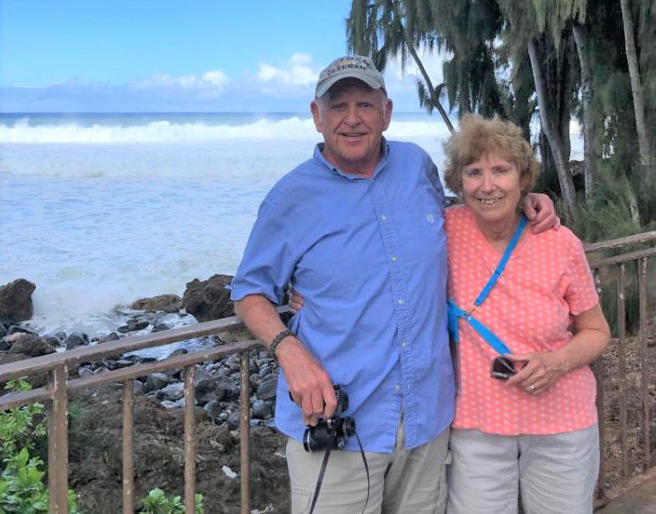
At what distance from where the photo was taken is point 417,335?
183cm

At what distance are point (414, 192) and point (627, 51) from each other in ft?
23.3

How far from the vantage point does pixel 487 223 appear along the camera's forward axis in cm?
196

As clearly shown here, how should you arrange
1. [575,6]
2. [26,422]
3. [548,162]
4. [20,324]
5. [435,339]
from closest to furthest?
1. [435,339]
2. [26,422]
3. [575,6]
4. [20,324]
5. [548,162]

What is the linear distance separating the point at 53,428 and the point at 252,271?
591 mm

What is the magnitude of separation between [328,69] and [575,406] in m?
1.10

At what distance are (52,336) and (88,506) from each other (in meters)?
6.54

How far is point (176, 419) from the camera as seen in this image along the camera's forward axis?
5.18 meters

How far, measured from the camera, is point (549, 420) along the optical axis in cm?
192

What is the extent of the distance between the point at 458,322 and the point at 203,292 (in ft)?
24.9

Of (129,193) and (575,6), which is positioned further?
(129,193)

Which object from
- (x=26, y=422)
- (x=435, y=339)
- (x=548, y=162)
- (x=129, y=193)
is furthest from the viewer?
(x=129, y=193)

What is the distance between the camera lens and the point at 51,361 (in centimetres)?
156

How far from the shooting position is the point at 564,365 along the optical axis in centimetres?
189

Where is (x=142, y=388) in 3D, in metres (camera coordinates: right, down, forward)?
(-1.70, 1.20, 6.79)

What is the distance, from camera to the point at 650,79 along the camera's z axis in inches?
310

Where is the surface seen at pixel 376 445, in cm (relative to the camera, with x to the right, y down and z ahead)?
(12, 46, 180)

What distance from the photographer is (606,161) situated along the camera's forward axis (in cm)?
852

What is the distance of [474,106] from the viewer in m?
14.0

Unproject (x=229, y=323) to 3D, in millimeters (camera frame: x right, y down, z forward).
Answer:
(-258, 173, 1936)

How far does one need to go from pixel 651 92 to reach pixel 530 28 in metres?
1.99

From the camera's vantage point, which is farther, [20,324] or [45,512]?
[20,324]
